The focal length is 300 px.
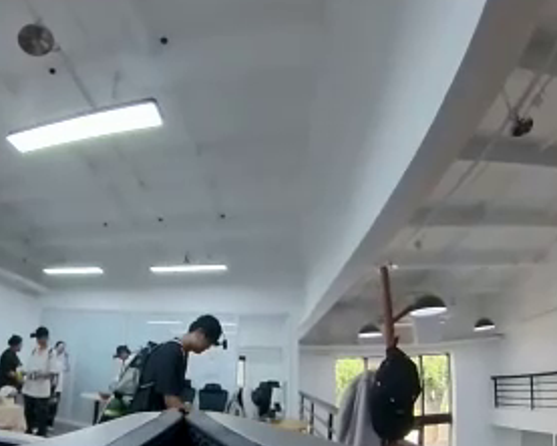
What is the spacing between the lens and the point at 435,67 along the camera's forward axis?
1025 mm

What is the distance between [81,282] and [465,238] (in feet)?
22.117

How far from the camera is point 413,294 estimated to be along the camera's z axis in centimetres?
593.6

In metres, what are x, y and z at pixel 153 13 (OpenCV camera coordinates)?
(-0.774, -1.518, 1.819)

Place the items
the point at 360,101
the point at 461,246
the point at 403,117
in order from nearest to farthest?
the point at 403,117 → the point at 360,101 → the point at 461,246

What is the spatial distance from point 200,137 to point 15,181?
2588 mm

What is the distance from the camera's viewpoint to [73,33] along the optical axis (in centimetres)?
175.0

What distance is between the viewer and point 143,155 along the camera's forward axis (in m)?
3.119

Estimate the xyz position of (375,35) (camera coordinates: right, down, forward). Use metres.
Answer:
(0.538, -0.967, 1.517)

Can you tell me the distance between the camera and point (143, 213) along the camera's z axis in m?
4.180

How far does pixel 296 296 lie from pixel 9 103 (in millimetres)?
4818

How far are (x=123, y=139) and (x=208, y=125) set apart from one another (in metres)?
0.907

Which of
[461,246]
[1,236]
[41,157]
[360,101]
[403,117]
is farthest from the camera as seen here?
[461,246]

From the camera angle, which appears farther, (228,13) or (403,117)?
(228,13)

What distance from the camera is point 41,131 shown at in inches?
60.14

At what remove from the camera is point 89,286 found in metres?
4.641

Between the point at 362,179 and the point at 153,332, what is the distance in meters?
4.174

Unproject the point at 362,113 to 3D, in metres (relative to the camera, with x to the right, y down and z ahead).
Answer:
(0.524, -0.658, 1.864)

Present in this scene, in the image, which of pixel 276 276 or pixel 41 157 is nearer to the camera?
pixel 41 157

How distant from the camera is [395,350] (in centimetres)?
92.5

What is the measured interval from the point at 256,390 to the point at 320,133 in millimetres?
2835

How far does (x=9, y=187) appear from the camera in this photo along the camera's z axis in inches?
119.49
